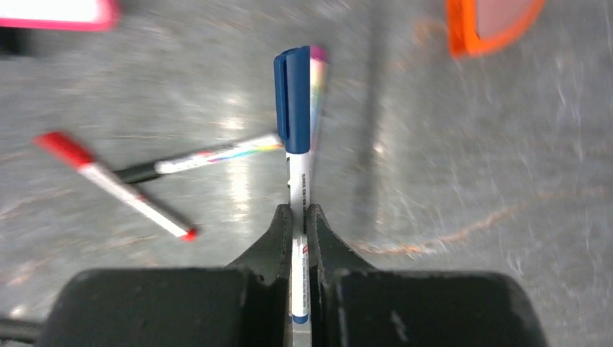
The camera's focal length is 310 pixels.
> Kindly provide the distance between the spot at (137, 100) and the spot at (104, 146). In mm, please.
around 50 mm
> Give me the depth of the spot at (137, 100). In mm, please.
around 229 mm
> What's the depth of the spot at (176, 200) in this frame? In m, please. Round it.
around 0.25 m
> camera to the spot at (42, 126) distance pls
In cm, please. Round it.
around 25 cm
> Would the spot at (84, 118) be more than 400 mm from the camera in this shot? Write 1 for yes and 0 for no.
0
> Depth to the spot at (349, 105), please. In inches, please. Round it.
around 8 in
